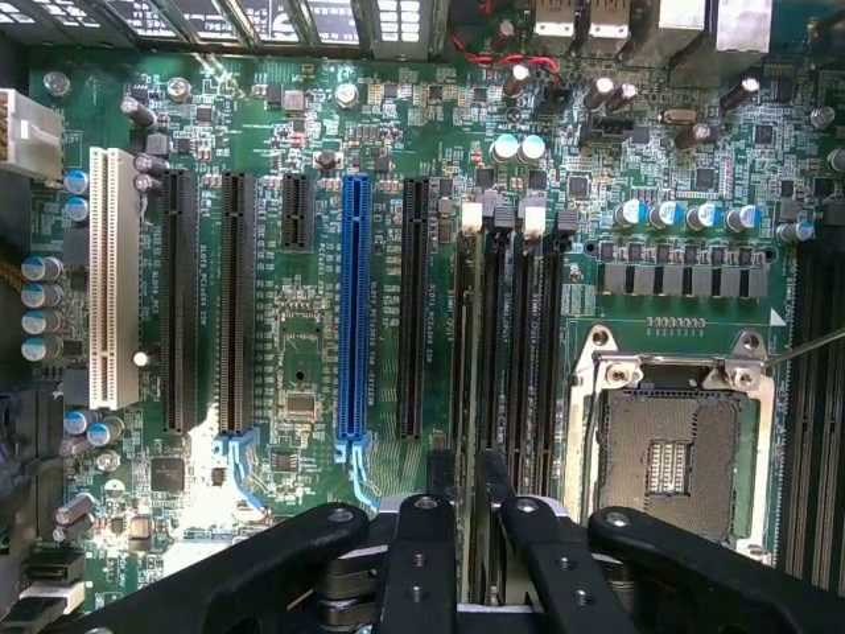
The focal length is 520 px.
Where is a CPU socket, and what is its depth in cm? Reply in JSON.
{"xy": [666, 461], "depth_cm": 18.9}
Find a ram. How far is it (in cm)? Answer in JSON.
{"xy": [473, 423], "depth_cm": 18.3}
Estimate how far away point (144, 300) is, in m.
0.181
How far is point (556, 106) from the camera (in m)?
0.174
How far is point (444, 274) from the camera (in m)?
0.183
